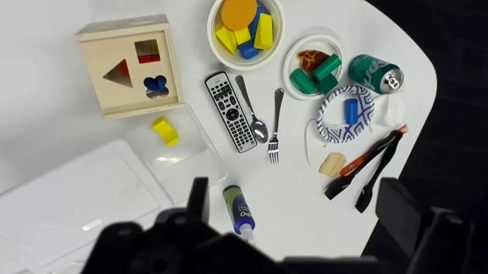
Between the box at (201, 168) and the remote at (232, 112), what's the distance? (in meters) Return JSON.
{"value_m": 0.17}
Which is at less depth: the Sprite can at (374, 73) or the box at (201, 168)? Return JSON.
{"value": "Sprite can"}
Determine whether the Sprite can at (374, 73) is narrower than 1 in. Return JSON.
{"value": false}
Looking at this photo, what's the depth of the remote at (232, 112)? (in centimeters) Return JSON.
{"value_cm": 71}
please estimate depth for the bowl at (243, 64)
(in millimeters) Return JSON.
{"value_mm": 625}
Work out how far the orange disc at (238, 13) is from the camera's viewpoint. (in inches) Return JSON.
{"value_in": 23}
